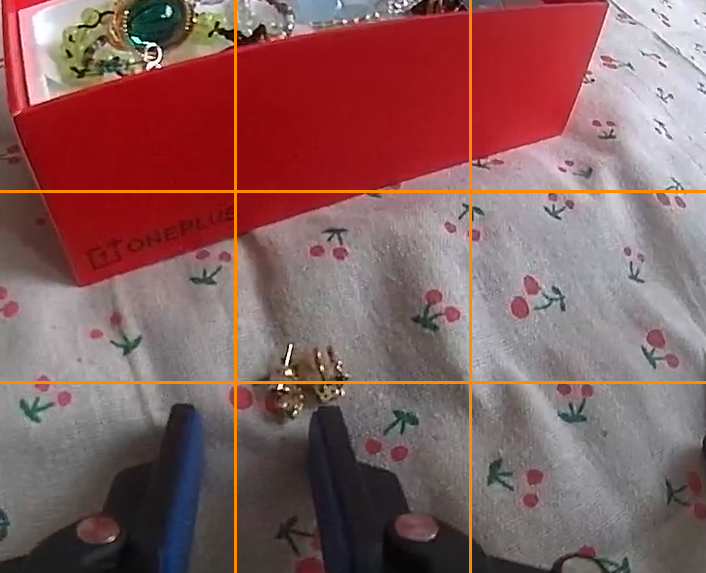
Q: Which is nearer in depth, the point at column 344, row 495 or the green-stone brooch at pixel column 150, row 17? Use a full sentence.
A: Between the point at column 344, row 495 and the green-stone brooch at pixel column 150, row 17, the one closer to the camera is the point at column 344, row 495.
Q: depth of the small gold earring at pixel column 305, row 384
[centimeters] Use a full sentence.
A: The distance from the camera to the small gold earring at pixel column 305, row 384 is 12.6 centimeters.
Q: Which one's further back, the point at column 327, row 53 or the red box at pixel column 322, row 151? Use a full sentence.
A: Of the point at column 327, row 53 and the red box at pixel column 322, row 151, the camera is farther from the red box at pixel column 322, row 151.
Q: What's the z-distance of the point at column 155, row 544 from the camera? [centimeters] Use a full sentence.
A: The point at column 155, row 544 sits 7.0 centimeters from the camera.
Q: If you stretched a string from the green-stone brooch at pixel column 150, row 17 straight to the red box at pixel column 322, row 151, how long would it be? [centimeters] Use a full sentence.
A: The direct distance between the green-stone brooch at pixel column 150, row 17 and the red box at pixel column 322, row 151 works out to 6.0 centimeters.
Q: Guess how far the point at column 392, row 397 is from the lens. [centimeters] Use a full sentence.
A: Measured from the camera, the point at column 392, row 397 is 12.7 centimeters away.
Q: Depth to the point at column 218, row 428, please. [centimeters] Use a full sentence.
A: The point at column 218, row 428 sits 11.6 centimeters from the camera.
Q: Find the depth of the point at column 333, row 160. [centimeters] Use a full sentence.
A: Along the camera's viewing axis, the point at column 333, row 160 is 14.6 centimeters out.
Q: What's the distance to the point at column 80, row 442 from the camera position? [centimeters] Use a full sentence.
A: The camera is separated from the point at column 80, row 442 by 10.6 centimeters.
